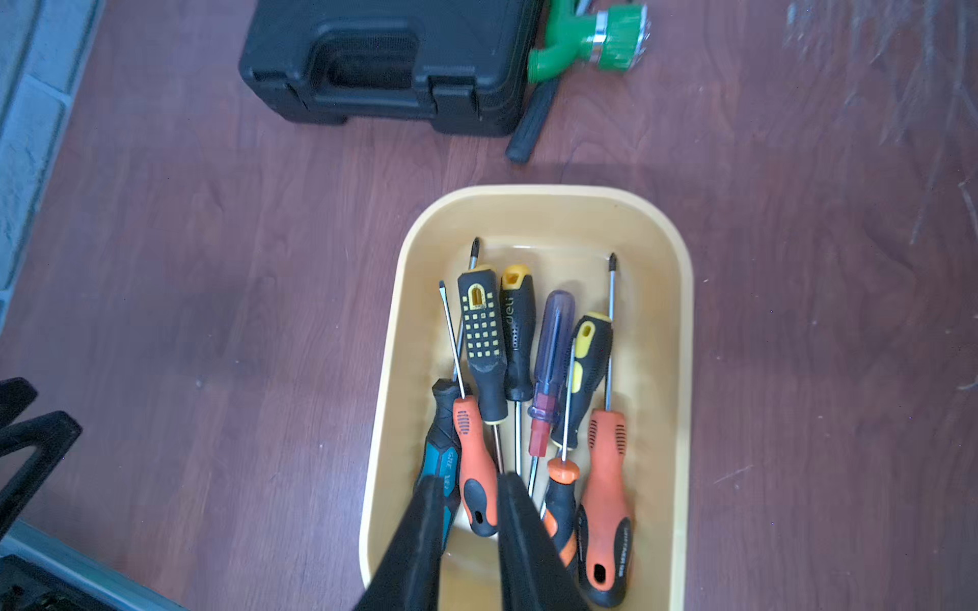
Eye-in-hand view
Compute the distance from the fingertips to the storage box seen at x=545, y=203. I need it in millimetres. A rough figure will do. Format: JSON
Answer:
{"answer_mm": 163}
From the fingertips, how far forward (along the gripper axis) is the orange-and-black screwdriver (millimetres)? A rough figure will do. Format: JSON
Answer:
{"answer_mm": 100}
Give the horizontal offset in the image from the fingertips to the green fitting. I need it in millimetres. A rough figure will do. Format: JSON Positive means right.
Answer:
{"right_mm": 89}
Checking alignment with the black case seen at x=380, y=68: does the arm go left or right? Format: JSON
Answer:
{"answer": "left"}
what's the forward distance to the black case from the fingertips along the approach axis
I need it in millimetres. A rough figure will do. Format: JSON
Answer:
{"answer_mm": 277}
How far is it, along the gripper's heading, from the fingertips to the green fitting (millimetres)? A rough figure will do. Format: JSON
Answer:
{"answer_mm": 242}
